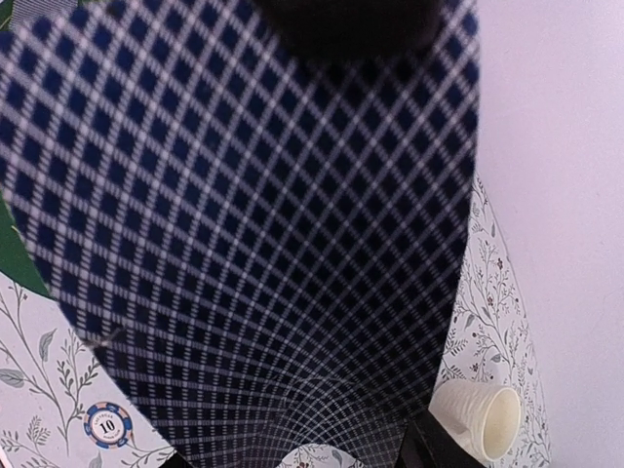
**depth from camera for the spot at (x=585, y=189)
In centimeters, please. Just the number.**
37.1

**camera to the spot at (x=308, y=20) longer than camera to the spot at (x=575, y=393)?**
no

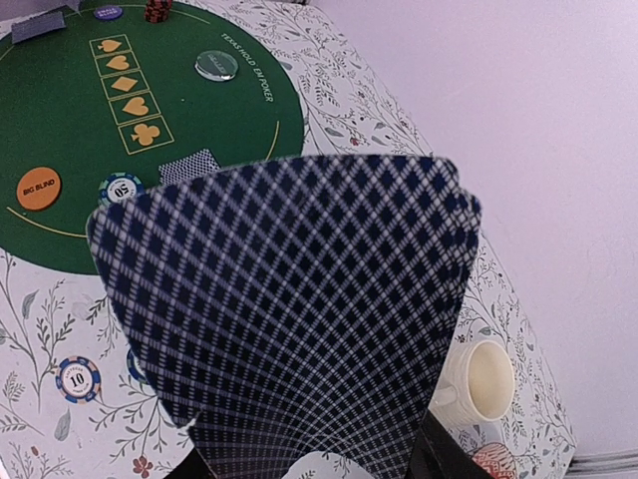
**depth from camera for the spot at (x=396, y=372)
In centimeters, please. Just the number.**
6.4

**camera to the spot at (x=136, y=130) longer than camera to the spot at (x=322, y=25)?**
no

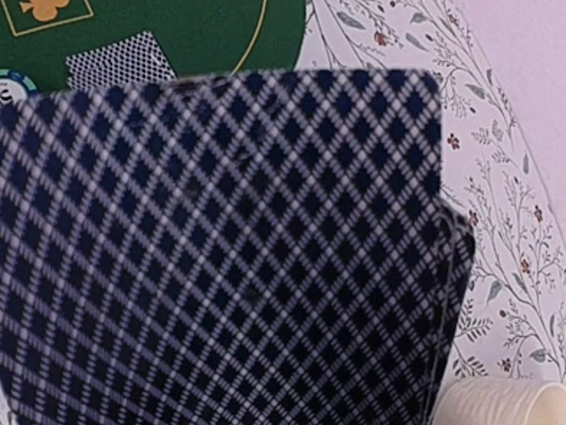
**depth from camera for the spot at (x=284, y=389)
In centimeters, please. Just the number.**
5.9

**camera to the spot at (x=522, y=203) longer than camera to the spot at (x=35, y=386)?**
yes

